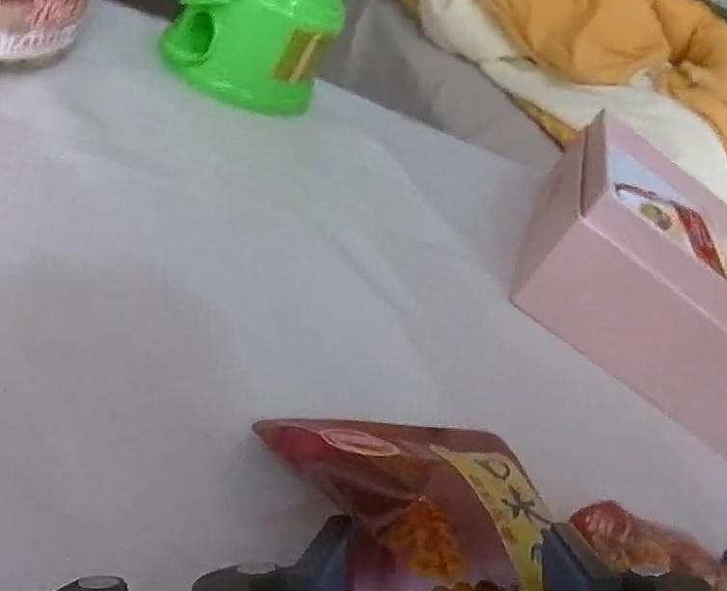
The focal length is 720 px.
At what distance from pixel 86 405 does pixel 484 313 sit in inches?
6.99

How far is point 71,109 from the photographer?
25.5 centimetres

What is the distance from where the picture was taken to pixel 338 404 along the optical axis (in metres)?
0.206

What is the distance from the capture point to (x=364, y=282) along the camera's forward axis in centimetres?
26.6

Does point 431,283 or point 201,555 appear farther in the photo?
point 431,283

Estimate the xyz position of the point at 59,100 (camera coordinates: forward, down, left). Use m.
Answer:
(0.255, -0.076, 0.118)

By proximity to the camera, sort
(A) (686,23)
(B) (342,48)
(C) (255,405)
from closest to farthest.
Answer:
(C) (255,405) → (A) (686,23) → (B) (342,48)

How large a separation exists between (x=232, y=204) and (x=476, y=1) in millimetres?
859

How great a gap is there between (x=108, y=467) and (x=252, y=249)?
110 millimetres

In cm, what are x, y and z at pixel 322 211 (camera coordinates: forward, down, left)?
(29.1, -3.4, 1.7)

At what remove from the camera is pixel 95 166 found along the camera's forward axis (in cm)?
23.6

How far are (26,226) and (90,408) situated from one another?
0.068 meters

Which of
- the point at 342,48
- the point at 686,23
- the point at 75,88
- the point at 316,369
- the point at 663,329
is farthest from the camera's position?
the point at 342,48

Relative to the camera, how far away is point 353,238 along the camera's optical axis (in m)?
0.288

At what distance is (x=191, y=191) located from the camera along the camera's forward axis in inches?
9.97

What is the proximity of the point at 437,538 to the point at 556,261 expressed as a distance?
0.631 feet

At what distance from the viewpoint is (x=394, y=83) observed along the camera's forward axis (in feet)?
3.318

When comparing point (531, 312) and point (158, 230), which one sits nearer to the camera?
point (158, 230)

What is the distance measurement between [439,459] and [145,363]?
81 millimetres

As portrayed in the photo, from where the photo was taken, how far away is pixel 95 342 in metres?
0.177

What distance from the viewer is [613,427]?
0.914ft

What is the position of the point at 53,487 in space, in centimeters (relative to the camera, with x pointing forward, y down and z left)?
(13.9, 3.9, 6.6)

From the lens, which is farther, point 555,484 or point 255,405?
point 555,484
